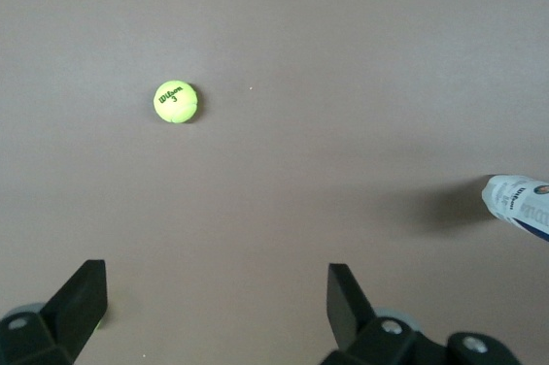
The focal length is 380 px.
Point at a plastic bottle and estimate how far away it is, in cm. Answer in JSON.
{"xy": [515, 198], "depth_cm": 52.5}
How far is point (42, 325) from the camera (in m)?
0.112
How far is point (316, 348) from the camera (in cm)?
66.7
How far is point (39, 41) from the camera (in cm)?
65.8
